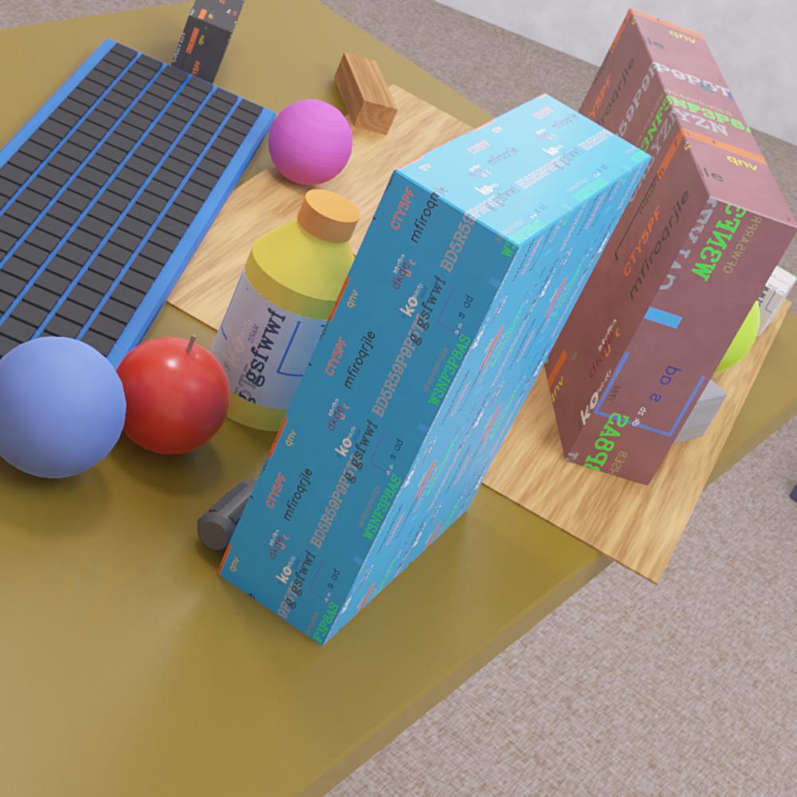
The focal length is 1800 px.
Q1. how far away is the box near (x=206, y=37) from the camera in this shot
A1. It's about 126 cm away.

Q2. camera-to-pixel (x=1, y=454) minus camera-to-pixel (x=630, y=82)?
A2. Around -30 cm, I think.

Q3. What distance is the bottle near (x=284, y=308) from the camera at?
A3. It's 92 cm away.

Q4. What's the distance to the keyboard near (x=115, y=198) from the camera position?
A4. It's roughly 107 cm from the lens.

